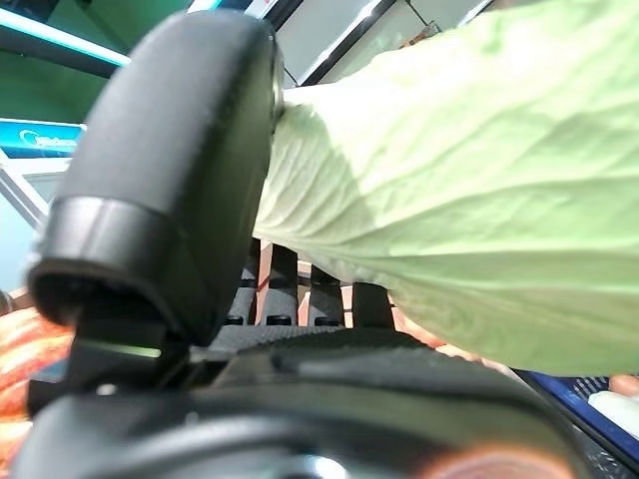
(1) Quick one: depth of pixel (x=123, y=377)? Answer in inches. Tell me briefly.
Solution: In camera coordinates, pixel (x=123, y=377) has a depth of 1.9 in.
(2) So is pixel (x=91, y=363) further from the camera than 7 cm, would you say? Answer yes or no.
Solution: no
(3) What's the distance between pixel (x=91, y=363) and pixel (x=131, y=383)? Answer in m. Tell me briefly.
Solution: Pixel (x=91, y=363) and pixel (x=131, y=383) are 0.007 m apart.
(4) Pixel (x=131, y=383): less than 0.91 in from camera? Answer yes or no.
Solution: no
